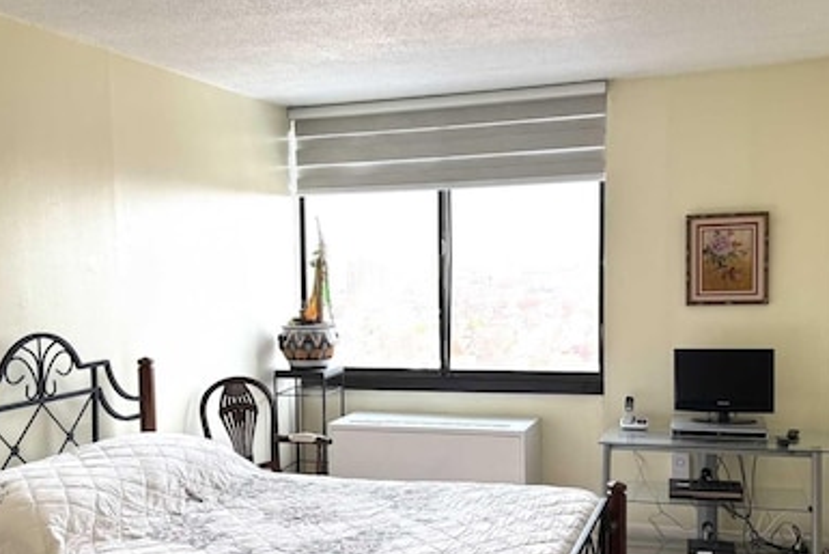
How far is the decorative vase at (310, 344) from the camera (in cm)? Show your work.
Edges: (277, 342), (337, 342)
Physical size ≈ 34.3 cm
Apparent size = 337 − 277 = 60 px
Focal length ≈ 970 px
Distance = focal length × physical size / apparent size = 970 × 34.3 / 60 = 554.5 cm
